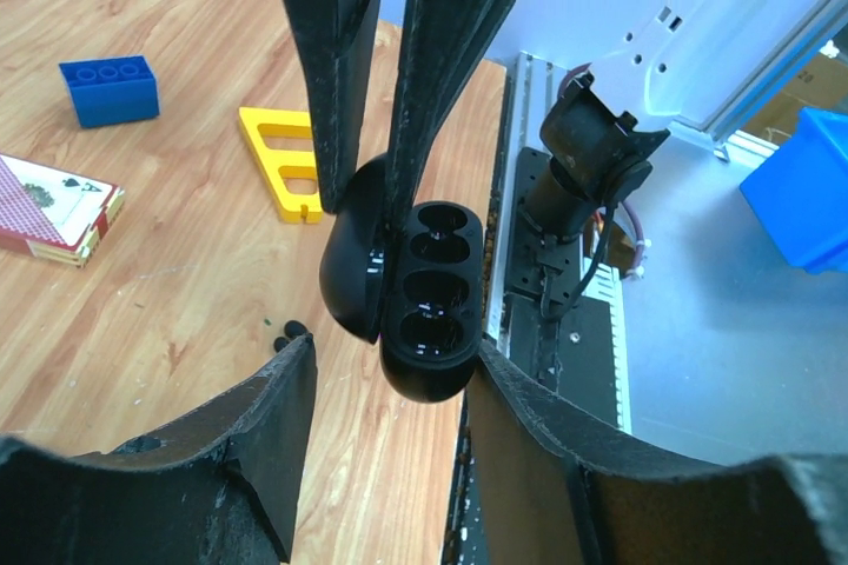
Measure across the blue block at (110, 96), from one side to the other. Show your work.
True size ≈ 5.2 cm
Edges: (105, 59), (115, 124)
Size in the image = √((115 - 105)² + (124 - 59)²) = 66 px
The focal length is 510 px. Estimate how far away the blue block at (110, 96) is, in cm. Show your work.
Distance = focal length · true size / size in the image = 510 · 5.2 / 66 = 40.2 cm
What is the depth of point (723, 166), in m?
0.673
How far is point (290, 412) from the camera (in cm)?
10.7
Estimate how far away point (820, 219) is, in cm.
55.5
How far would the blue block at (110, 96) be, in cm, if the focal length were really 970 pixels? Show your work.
Distance = focal length · true size / size in the image = 970 · 5.2 / 66 = 76.4 cm
